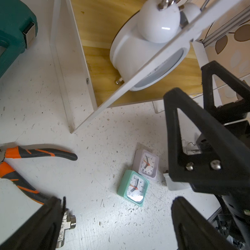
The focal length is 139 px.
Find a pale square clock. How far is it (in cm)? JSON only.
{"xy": [147, 164], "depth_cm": 35.9}
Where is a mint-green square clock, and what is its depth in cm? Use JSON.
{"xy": [133, 187], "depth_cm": 31.7}
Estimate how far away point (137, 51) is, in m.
0.146
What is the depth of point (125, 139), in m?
0.371
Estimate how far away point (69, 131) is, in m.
0.301
